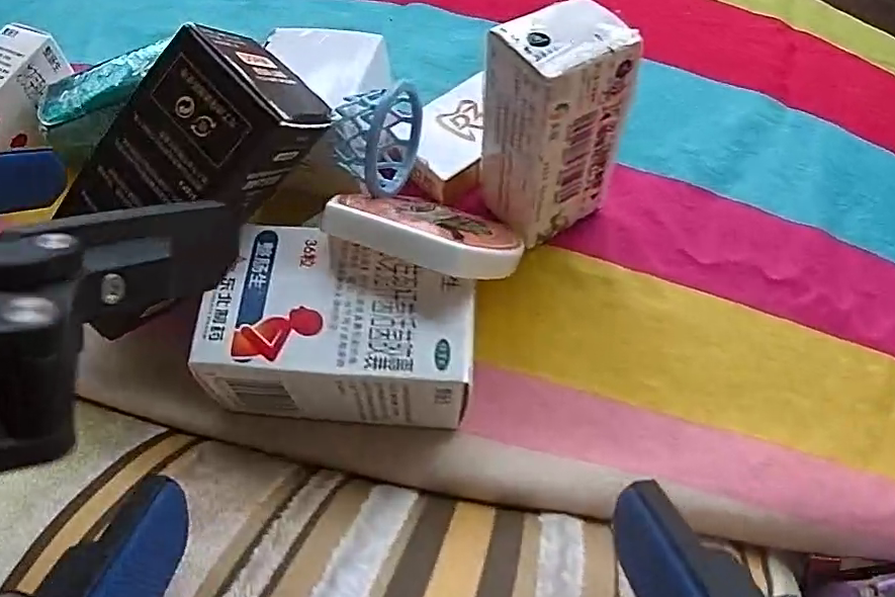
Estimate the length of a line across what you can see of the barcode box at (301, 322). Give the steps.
True size ≈ 6.7 cm
Edge pixels: (198, 314), (472, 336)
Size in the image = sqrt((472 - 198)^2 + (336 - 314)^2) = 275 px
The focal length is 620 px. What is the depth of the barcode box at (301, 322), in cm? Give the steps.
Depth = focal length * true size / size in the image = 620 * 6.7 / 275 = 15.1 cm
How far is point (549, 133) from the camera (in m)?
0.148
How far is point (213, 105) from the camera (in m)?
0.135
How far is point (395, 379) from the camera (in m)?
0.141
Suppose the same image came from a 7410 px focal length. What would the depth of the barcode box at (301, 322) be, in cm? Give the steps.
Depth = focal length * true size / size in the image = 7410 * 6.7 / 275 = 180.5 cm
